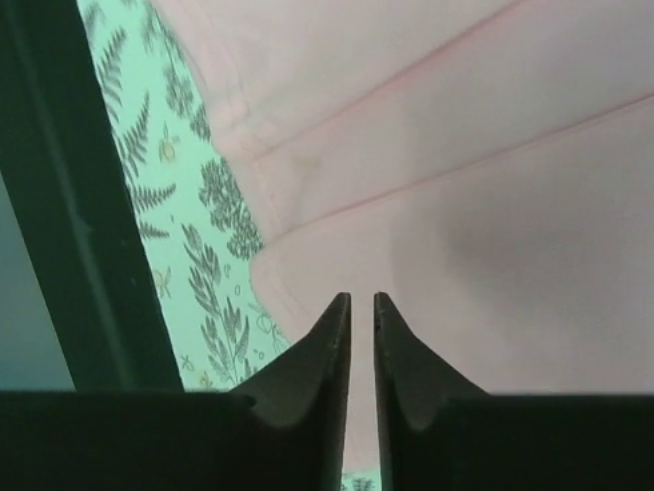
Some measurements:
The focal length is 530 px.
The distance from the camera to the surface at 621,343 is sixteen centimetres.
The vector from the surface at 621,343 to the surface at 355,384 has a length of eleven centimetres.
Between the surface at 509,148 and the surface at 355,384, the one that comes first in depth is the surface at 509,148.
